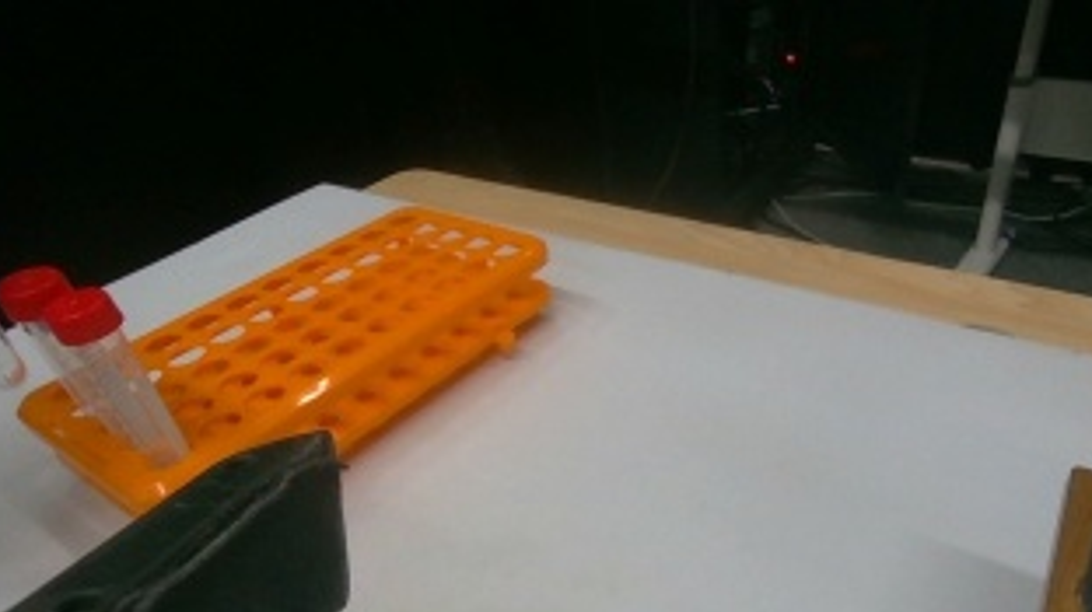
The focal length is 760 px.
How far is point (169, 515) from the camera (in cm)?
6.7
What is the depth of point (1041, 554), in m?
0.289
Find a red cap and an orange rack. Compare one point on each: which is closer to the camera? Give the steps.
Red cap: pixel (82, 316), depth ≈ 25.2 cm
Orange rack: pixel (334, 340), depth ≈ 36.4 cm
Compare the depths: 25.2 < 36.4
Answer: red cap
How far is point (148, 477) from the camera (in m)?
0.292
